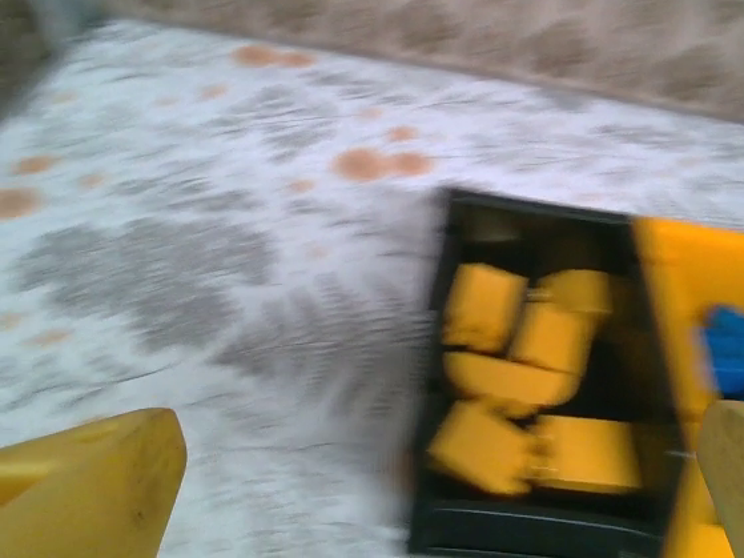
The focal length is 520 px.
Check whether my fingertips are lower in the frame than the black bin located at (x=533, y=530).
No.
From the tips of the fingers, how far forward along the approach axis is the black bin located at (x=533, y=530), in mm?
78 mm.
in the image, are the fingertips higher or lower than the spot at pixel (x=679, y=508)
Higher.
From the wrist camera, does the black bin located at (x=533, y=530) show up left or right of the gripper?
Right.
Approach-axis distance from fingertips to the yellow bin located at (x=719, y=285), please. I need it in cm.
21.7 cm.
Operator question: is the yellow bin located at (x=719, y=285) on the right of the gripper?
Yes.
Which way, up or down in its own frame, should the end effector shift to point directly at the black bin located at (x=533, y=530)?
Down.
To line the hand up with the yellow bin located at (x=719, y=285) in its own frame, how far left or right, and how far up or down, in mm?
184 mm to the right; 100 mm down.
